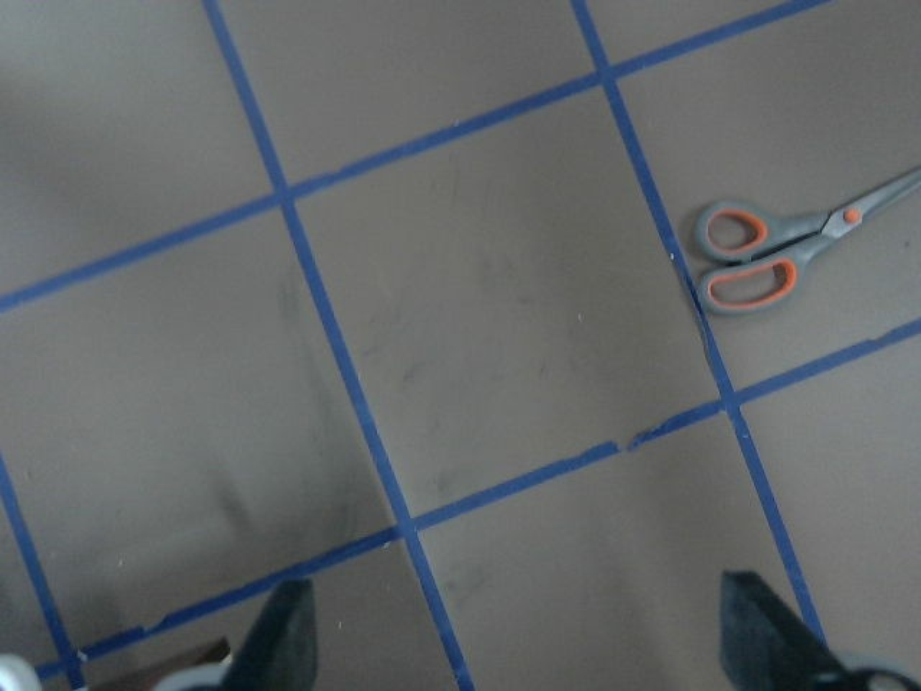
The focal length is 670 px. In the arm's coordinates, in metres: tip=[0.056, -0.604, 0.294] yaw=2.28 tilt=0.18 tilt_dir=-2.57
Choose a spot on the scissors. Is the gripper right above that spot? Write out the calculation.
Scissors: pixel (782, 245)
Going straight down, the gripper lands at: (475, 465)
Error right in the image ≈ 0.216 m
Error up in the image ≈ 0.147 m
Image right, in the arm's axes = (cos(yaw), sin(yaw)) = (cos(2.28), sin(2.28)) = (-0.651, 0.759)
Image up, in the arm's axes = (-sin(yaw), cos(yaw)) = (-0.759, -0.651)
Move = error right × image right + error up × image up = 0.216 × (-0.651, 0.759) + 0.147 × (-0.759, -0.651) = (-0.252, 0.068) m
New position = tip + move = (0.056, -0.604) + (-0.252, 0.068) = (-0.196, -0.536) m
Distance to move = √((-0.252)² + 0.068²) = 0.261 m
Lined up (within 0.02 m)? 0.261 ≥ 0.02, so no
